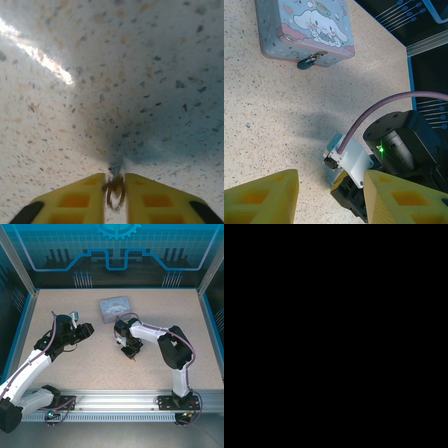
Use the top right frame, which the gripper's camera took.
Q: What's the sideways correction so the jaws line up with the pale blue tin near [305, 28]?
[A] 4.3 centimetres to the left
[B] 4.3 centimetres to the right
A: A
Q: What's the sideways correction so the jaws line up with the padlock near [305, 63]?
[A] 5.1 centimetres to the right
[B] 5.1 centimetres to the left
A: B
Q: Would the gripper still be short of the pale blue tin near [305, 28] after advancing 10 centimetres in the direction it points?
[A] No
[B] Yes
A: B
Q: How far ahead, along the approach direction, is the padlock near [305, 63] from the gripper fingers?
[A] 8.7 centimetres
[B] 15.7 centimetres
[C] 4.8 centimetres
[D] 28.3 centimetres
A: D
